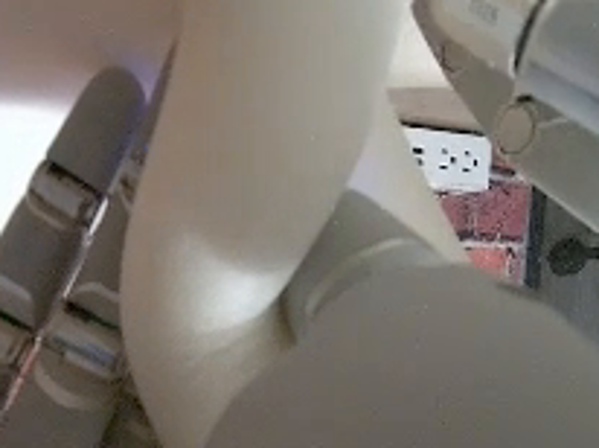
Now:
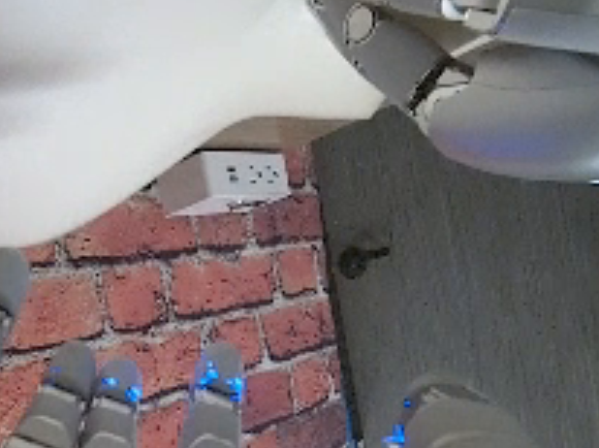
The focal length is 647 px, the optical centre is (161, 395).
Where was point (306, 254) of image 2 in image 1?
[498, 256]
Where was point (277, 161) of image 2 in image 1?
[480, 145]
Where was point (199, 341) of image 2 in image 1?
hidden
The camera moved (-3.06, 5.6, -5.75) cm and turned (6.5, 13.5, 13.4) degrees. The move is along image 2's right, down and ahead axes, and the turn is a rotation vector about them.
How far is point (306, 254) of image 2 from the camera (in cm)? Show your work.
Same point in image 1: (498, 256)
Lens distortion: small, but non-square pixels can throw off triangulation
Estimated depth ≈ 89.4 cm
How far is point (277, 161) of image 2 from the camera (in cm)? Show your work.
Same point in image 1: (480, 145)
Lens distortion: small, but non-square pixels can throw off triangulation
Estimated depth ≈ 71.6 cm
